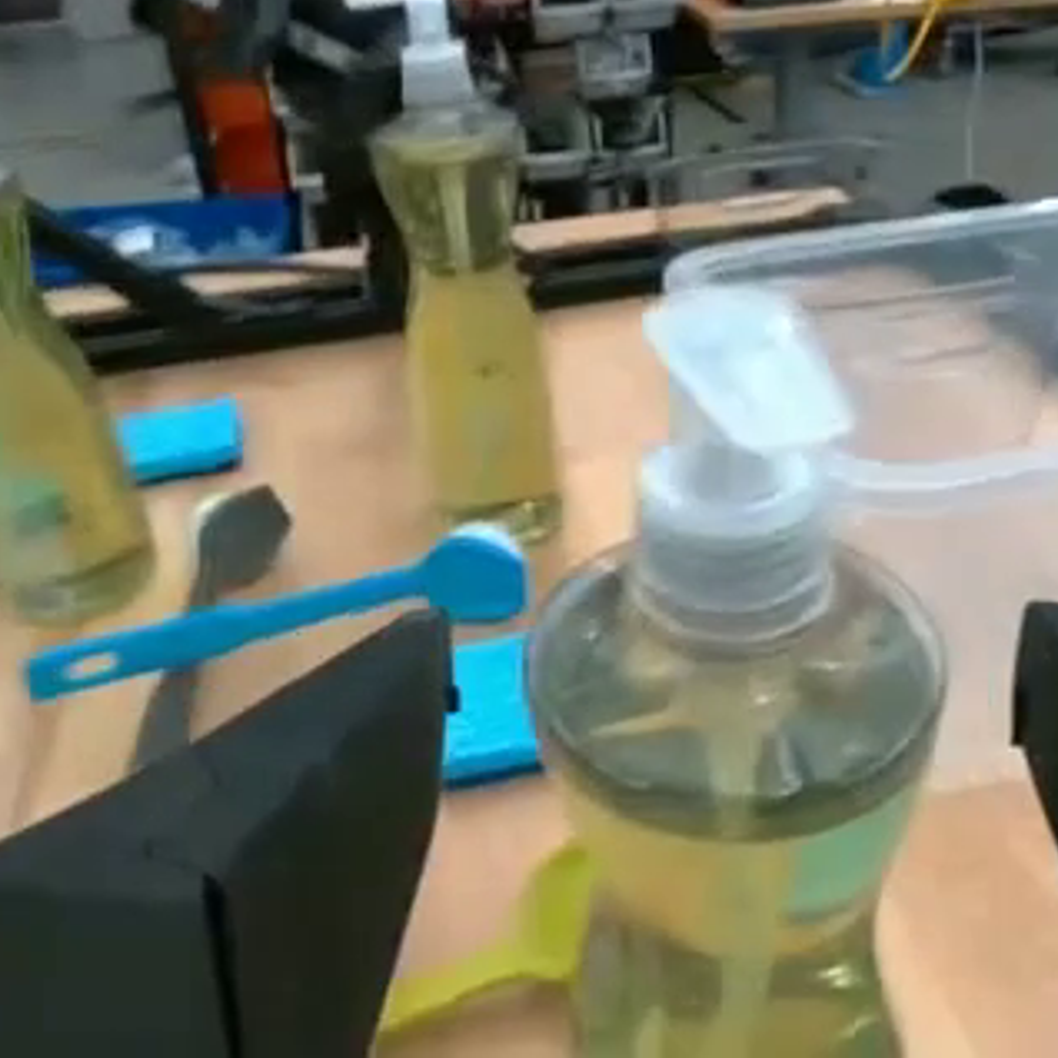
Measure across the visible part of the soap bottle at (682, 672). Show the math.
True size ≈ 6.0 cm
Edge pixels: (530, 672), (943, 672)
Size in pixels = 943 - 530 = 413 px
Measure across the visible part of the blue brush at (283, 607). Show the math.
True size ≈ 18.6 cm
Edge pixels: (48, 649), (524, 566)
Size in pixels = √((524 - 48)² + (649 - 566)²) = 483 px
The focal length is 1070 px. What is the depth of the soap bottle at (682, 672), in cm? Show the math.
Distance = focal length × true size / size in pixels = 1070 × 6.0 / 413 = 15.5 cm
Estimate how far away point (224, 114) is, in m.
2.53
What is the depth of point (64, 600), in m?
0.48
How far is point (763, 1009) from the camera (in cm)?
17.9
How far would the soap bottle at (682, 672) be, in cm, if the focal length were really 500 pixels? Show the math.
Distance = focal length × true size / size in pixels = 500 × 6.0 / 413 = 7.3 cm
